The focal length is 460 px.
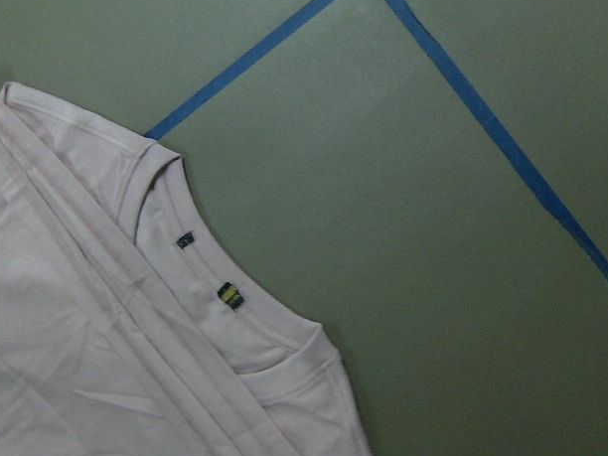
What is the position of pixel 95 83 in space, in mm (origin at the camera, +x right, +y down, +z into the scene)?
(-153, -106, 337)

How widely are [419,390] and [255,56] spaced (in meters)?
0.242

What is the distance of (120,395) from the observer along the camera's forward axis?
1.077 ft

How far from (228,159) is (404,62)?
5.16 inches

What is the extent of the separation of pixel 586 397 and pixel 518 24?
22.2cm

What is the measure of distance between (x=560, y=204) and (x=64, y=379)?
0.357 m

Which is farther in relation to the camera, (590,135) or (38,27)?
(38,27)

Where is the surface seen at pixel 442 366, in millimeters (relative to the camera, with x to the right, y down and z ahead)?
(84, 84, 280)

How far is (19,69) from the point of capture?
0.357 meters

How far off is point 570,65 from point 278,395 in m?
0.271

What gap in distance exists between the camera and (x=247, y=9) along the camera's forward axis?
31.4 cm

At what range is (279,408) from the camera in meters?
0.302

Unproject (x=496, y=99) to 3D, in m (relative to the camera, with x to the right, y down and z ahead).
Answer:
(0.116, -0.077, 0.275)

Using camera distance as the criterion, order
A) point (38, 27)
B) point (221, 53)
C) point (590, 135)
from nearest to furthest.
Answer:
point (590, 135), point (221, 53), point (38, 27)

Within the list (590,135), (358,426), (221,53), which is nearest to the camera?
(590,135)

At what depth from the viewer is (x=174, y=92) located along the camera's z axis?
0.322 m

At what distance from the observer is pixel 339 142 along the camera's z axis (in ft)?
0.974

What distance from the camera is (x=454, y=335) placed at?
279 millimetres

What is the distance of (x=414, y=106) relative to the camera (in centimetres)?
28.6

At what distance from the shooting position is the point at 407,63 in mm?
287

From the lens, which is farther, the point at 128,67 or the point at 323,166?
the point at 128,67

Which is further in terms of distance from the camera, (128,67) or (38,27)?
(38,27)

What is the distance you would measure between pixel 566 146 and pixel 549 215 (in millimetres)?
41
